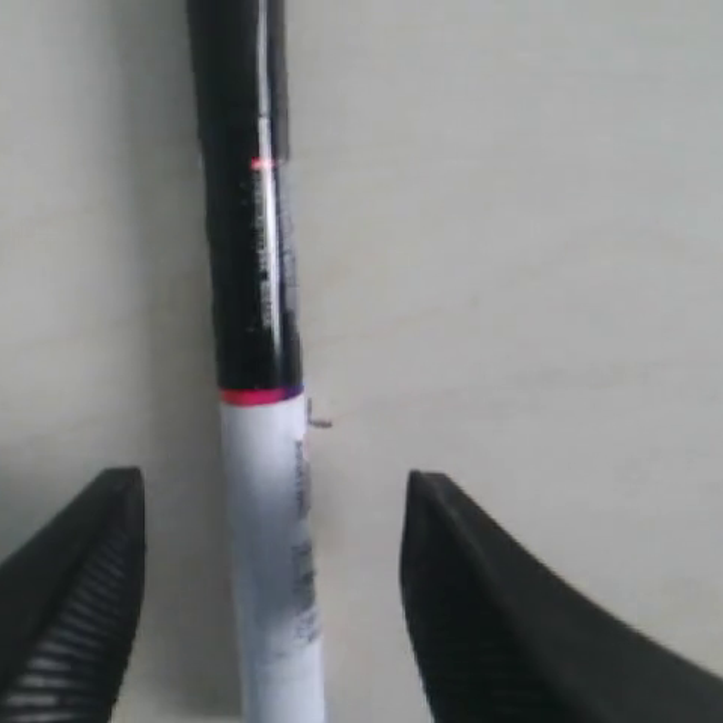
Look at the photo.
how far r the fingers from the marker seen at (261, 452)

0.5 inches away.

